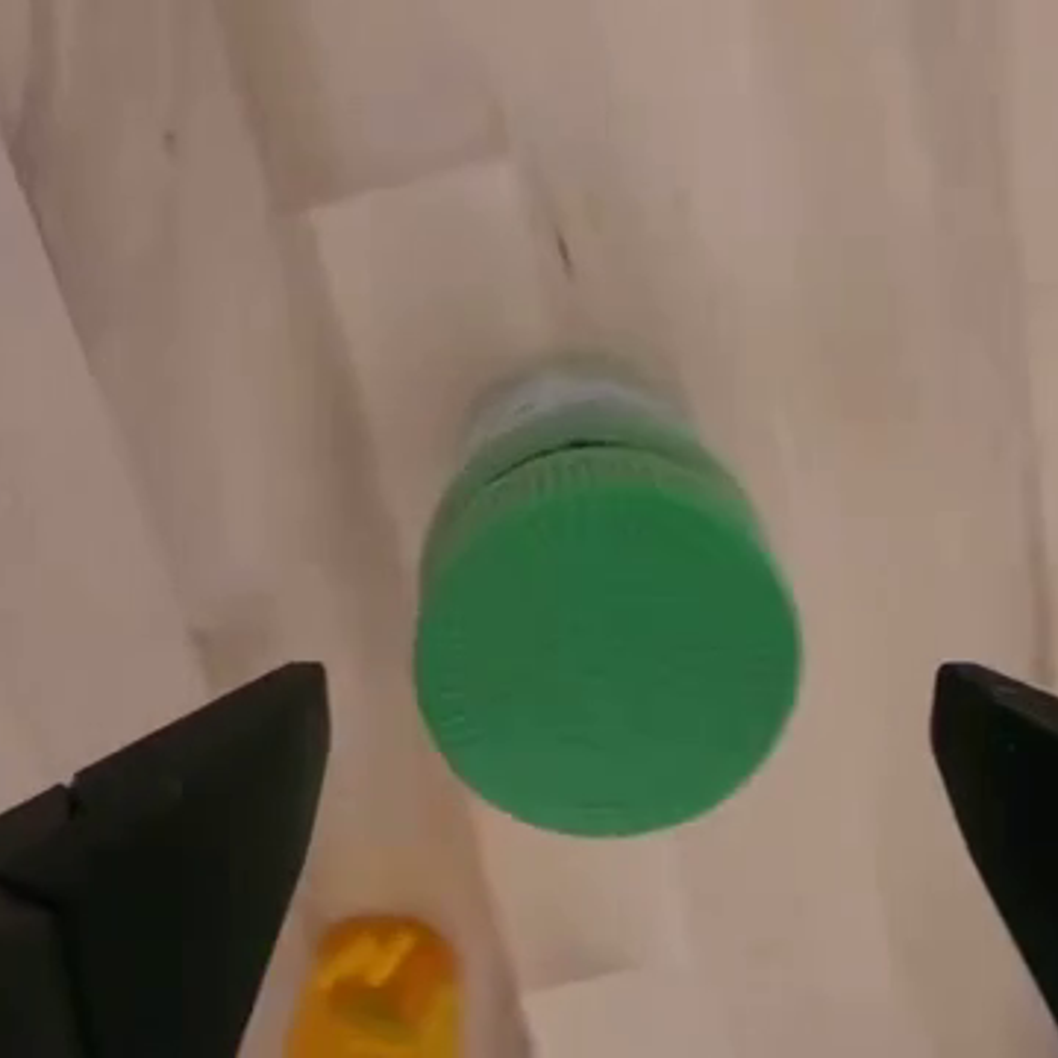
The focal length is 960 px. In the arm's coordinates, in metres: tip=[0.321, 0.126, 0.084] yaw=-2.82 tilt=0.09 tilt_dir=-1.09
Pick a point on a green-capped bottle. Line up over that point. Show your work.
Green-capped bottle: at (609, 630)
Where the gripper would land: (644, 700)
Gap right in the image ≈ -0.005 m
Gap up in the image ≈ 0.011 m
Image right, in the arm's axes = (cos(yaw), sin(yaw)) = (cos(-2.82), sin(-2.82)) = (-0.949, -0.316)
Image up, in the arm's axes = (-sin(yaw), cos(yaw)) = (0.316, -0.949)
Move = gap right * image right + gap up * image up = -0.005 * (-0.949, -0.316) + 0.011 * (0.316, -0.949) = (0.008, -0.009) m
Goal = tip + move = (0.321, 0.126) + (0.008, -0.009) = (0.329, 0.117) m
Length of the move = sqrt(0.008^2 + (-0.009)^2) = 0.012 m
Already lined up (within 0.02 m)? 0.012 < 0.02, so yes
